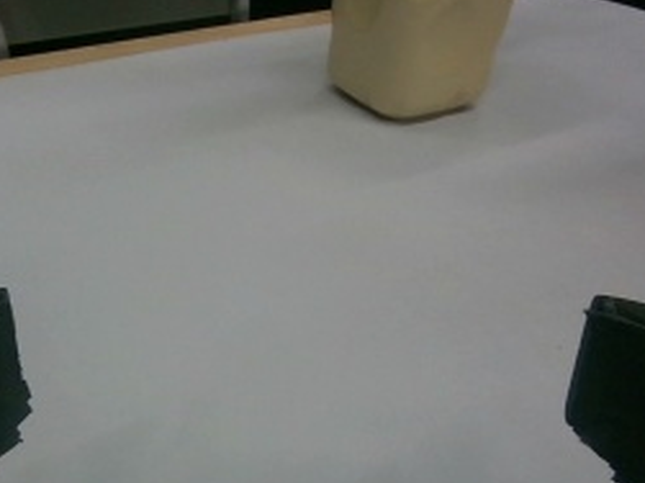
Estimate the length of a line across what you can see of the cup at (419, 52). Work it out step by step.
Actual size ≈ 9.7 cm
Opposite edges: (330, 52), (494, 52)
Apparent size = 494 − 330 = 164 px
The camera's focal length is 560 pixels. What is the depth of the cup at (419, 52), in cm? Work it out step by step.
Distance from the camera = focal length × actual size ÷ apparent size = 560 × 9.7 ÷ 164 = 33.1 cm
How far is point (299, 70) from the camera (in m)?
0.403
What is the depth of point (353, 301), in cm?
21.8
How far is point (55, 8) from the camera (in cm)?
159.2
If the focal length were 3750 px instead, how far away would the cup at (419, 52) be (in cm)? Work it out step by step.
Distance from the camera = focal length × actual size ÷ apparent size = 3750 × 9.7 ÷ 164 = 221.8 cm
